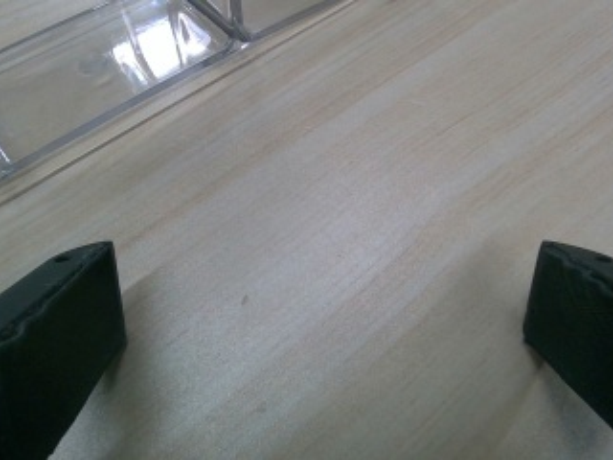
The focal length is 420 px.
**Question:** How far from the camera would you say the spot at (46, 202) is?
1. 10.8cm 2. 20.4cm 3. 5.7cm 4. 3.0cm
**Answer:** 1.

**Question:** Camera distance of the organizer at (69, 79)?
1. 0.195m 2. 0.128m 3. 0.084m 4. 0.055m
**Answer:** 2.

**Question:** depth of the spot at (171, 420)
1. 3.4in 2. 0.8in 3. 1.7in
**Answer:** 1.

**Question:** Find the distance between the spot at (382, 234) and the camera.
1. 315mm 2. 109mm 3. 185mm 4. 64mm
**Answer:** 2.

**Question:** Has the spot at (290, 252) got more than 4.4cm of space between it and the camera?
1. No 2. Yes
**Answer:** 2.

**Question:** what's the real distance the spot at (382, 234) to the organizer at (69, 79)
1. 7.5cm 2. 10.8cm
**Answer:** 2.

